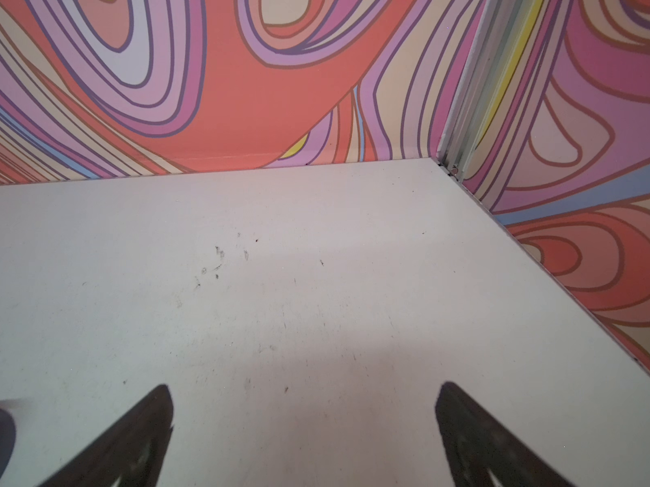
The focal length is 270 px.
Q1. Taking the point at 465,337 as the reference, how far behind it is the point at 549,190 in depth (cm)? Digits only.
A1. 9.7

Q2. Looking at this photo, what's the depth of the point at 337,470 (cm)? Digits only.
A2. 15.5

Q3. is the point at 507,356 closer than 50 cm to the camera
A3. yes

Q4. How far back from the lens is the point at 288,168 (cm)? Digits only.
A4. 43.2

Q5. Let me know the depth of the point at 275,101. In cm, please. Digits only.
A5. 37.7

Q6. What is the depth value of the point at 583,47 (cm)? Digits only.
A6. 27.5

